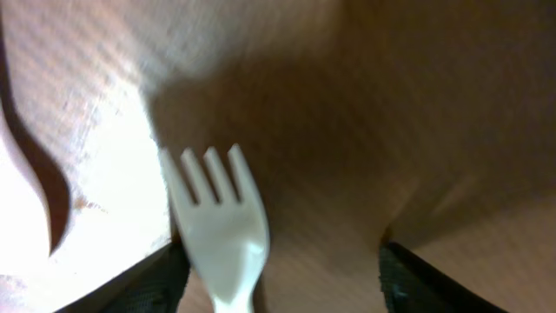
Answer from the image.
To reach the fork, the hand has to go left.
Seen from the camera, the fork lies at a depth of 9 cm.
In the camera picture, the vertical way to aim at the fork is up.
